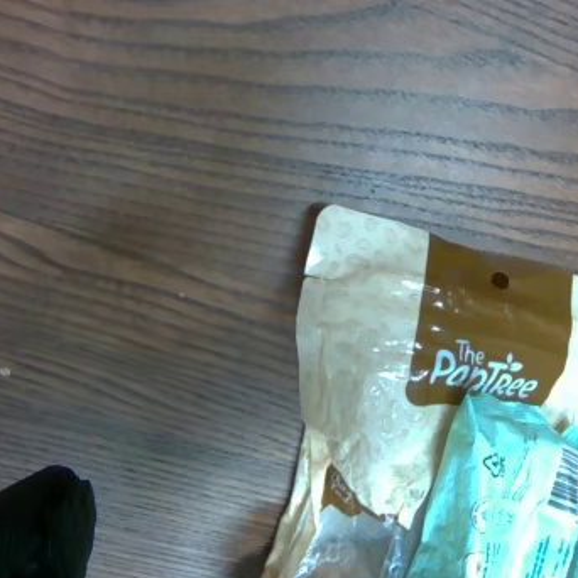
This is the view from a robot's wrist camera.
Suppose the image is cut in two down the middle and only the right piece is saved. Is the part of the tan snack bag at column 438, row 321 in the saved piece?
=> yes
Suppose the tan snack bag at column 438, row 321 gets bumped rightward in the photo. Does that move it toward the centre?
=> no
